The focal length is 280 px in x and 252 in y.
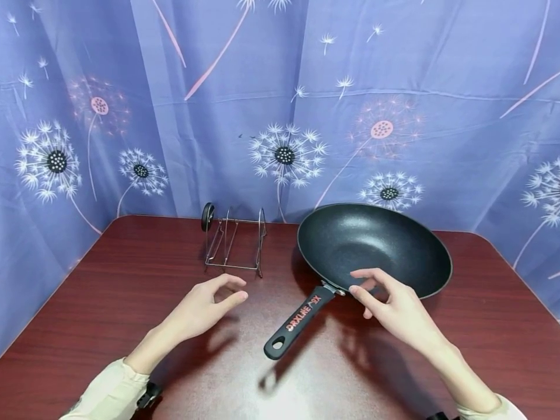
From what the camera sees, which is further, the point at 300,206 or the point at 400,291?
the point at 300,206

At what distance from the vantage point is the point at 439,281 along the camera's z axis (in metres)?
0.576

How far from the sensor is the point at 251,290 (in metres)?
0.588

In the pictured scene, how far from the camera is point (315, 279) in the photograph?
0.618 m

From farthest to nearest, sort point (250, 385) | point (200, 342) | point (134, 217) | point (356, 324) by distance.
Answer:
point (134, 217) > point (356, 324) > point (200, 342) > point (250, 385)

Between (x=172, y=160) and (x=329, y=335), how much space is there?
0.532m

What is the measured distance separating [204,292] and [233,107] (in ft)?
1.295

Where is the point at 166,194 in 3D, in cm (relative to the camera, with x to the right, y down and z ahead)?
(-30.0, -4.7, 70.9)

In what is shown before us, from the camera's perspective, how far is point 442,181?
2.198 ft

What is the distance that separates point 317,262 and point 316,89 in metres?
0.403

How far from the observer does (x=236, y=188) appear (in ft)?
2.292

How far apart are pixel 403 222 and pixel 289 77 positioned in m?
0.449

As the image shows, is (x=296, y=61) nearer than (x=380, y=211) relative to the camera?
Yes

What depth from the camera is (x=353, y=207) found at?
734 millimetres

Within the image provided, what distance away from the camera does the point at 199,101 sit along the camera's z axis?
542 millimetres

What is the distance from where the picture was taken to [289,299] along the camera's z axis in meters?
0.578

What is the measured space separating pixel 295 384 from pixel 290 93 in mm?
561

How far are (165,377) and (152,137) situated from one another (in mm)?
522

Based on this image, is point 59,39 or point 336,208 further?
point 336,208

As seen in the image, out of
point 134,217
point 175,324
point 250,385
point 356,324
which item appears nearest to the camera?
point 175,324

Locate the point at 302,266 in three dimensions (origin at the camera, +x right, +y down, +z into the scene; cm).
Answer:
(4.9, 14.5, 64.9)

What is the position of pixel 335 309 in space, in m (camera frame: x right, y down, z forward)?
(0.108, 0.217, 0.559)

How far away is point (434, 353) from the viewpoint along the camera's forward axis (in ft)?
1.167
